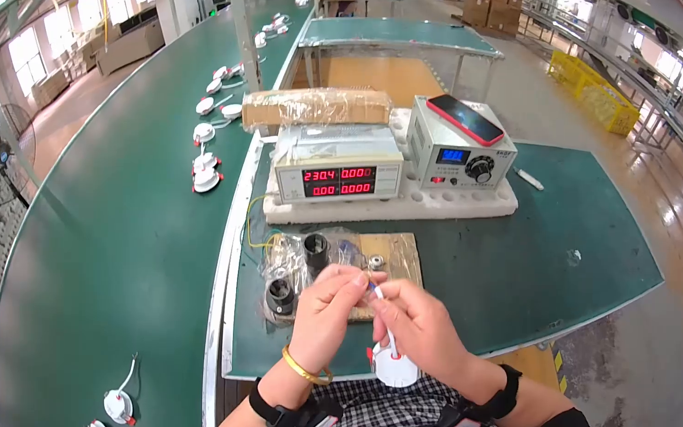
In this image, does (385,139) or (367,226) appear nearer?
(385,139)

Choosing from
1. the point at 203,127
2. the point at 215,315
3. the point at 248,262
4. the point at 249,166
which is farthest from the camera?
the point at 203,127

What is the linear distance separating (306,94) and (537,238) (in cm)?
59.7

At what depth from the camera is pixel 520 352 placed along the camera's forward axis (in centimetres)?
100.7

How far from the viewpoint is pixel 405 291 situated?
0.268 meters

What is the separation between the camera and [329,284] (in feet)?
0.945

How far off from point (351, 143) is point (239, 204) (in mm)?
295

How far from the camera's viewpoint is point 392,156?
1.528 ft

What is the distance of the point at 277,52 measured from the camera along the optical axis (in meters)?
1.253

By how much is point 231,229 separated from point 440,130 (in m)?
0.468

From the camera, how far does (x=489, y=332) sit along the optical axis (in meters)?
0.409

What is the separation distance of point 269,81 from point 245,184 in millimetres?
609

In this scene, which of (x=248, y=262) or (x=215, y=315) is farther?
(x=248, y=262)

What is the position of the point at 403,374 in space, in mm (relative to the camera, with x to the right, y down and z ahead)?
(73, 198, 300)

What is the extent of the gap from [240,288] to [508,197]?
58.9 cm

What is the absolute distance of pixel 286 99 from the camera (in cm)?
52.2

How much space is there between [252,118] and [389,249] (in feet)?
1.216

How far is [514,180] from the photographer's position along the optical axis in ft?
2.090

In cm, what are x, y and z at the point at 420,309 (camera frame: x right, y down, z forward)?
(7.5, 9.2, 25.2)

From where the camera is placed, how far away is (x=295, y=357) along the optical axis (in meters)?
0.254

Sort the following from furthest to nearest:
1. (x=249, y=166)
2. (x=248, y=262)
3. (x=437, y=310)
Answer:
(x=249, y=166)
(x=248, y=262)
(x=437, y=310)

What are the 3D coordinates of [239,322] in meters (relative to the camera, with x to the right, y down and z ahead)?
(-0.182, 0.187, 0.442)
